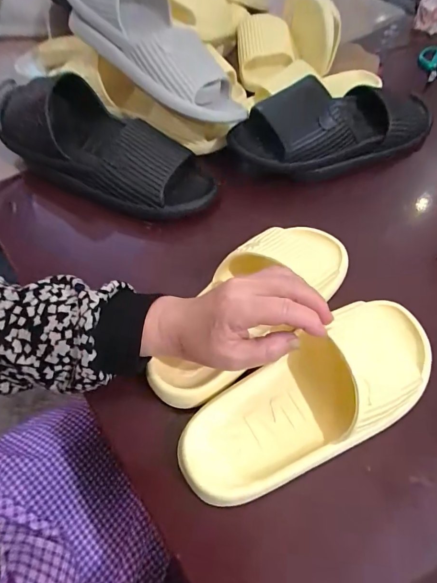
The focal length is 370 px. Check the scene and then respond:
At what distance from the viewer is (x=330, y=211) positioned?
1.920ft

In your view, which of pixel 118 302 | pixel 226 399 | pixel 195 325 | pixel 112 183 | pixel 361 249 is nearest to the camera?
pixel 195 325

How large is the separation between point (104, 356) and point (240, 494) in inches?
6.78

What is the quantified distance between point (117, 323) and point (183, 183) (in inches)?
7.82

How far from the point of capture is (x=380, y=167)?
532mm

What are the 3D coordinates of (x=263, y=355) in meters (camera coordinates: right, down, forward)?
(0.035, 0.048, 0.285)

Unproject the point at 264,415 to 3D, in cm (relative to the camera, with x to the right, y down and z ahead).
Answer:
(4.1, 10.7, 33.0)

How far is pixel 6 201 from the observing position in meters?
0.50

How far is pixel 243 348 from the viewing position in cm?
28.7

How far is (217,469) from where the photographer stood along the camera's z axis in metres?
0.30

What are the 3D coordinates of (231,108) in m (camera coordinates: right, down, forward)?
(0.019, -0.253, 0.503)

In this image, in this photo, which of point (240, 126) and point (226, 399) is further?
point (240, 126)

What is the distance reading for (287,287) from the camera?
11.46 inches

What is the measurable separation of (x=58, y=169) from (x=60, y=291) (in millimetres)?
209

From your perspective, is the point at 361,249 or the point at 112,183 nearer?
the point at 112,183

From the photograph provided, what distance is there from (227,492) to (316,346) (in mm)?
148

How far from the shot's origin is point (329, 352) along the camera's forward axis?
0.35 m

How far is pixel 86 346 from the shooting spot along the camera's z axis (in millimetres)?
316

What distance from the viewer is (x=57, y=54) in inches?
24.71

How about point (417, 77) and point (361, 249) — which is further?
point (417, 77)

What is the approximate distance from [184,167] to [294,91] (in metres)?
0.18

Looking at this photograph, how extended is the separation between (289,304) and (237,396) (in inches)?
4.18

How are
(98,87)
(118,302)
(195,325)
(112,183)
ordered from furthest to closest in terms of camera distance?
(98,87)
(112,183)
(118,302)
(195,325)
